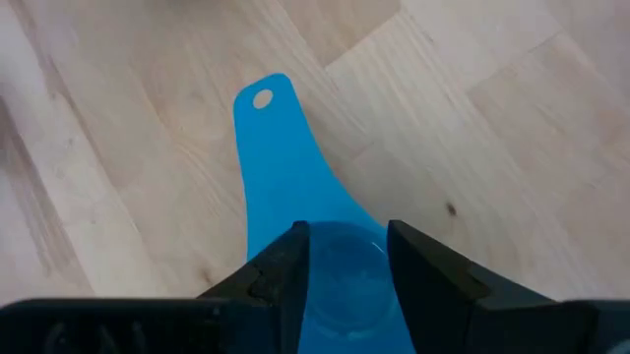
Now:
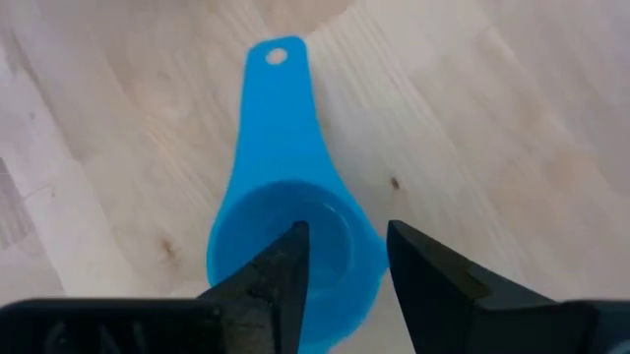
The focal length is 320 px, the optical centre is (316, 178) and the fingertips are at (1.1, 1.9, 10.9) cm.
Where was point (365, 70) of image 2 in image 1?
[415, 86]
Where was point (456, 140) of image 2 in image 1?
[520, 160]
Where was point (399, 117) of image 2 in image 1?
[454, 137]
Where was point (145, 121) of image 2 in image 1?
[179, 145]
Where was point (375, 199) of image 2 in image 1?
[429, 226]
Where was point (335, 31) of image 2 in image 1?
[380, 44]
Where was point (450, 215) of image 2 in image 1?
[514, 241]
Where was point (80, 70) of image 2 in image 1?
[113, 94]
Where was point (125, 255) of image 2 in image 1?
[164, 284]
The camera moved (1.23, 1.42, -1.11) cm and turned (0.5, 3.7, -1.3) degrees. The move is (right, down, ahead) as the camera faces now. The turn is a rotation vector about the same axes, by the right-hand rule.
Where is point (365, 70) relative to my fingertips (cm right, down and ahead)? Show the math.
Match in image 1: (415, 86)
Lens distortion: small
Without the rotation = (415, 86) rotated by (-0.5, -3.7, 1.3) degrees = (395, 93)
Parallax in x = 395 − 365 = 30 px
Pixels from centre = 395 − 316 = 79 px
Depth = (focal length × move right − pixels from centre × move ahead) / parallax = (320 × 1.23 − 79 × (-1.11)) / 30 = (393.6 − (-87.69)) / 30 = 481.29 / 30 = 16.0 cm
Right of the camera = (x − centre x) × depth / focal length = (365 − 316) × 16.0 / 320 = 2.5 cm
Down from the camera = (y − centre y) × depth / focal length = (70 − 178) × 16.0 / 320 = -5.4 cm
Offset = (right, down, depth) − fingertips = (2.5, -5.4, 16.0) − (1.1, 1.9, 10.9) = (1.4, -7.3, 5.1) cm
Between the fingers? no
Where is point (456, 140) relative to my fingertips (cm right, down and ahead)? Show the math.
Match in image 1: (520, 160)
Lens distortion: small
Without the rotation = (520, 160) rotated by (-0.5, -3.7, 1.3) degrees = (492, 168)
Parallax in x = 492 − 456 = 36 px
Pixels from centre = 492 − 316 = 176 px
Depth = (focal length × move right − pixels from centre × move ahead) / parallax = (320 × 1.23 − 176 × (-1.11)) / 36 = (393.6 − (-195.36)) / 36 = 588.96 / 36 = 16.4 cm
Right of the camera = (x − centre x) × depth / focal length = (456 − 316) × 16.4 / 320 = 7.2 cm
Down from the camera = (y − centre y) × depth / focal length = (140 − 178) × 16.4 / 320 = -1.9 cm
Offset = (right, down, depth) − fingertips = (7.2, -1.9, 16.4) − (1.1, 1.9, 10.9) = (6.1, -3.8, 5.5) cm
Between the fingers? no
